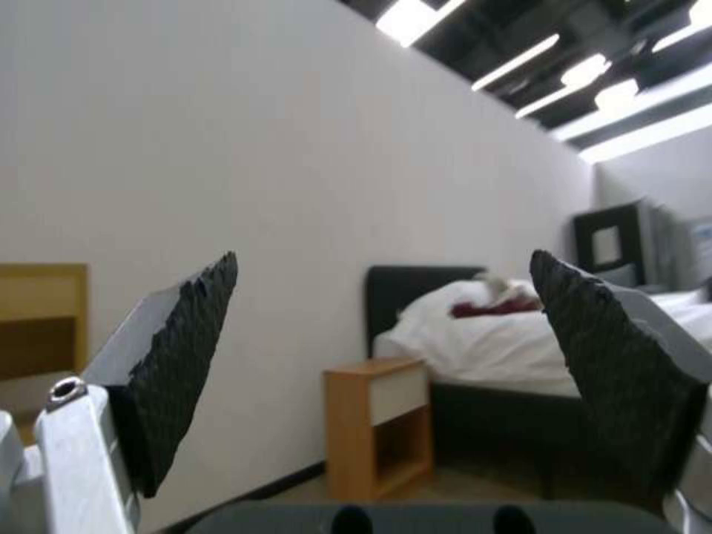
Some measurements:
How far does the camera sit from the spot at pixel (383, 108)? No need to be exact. ~2.4 m.
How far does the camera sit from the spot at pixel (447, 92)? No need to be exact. ~2.9 m.
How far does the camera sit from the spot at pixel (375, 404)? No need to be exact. ~1.5 m.
